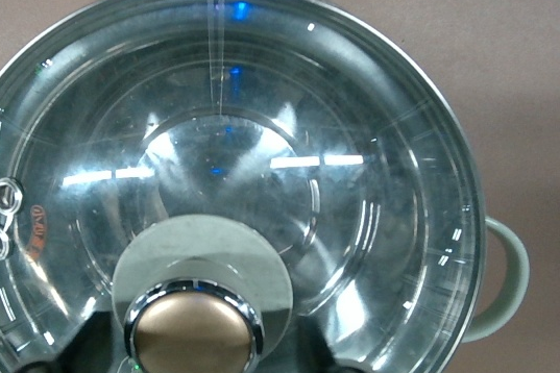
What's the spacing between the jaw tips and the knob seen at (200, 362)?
Approximately 3.7 cm

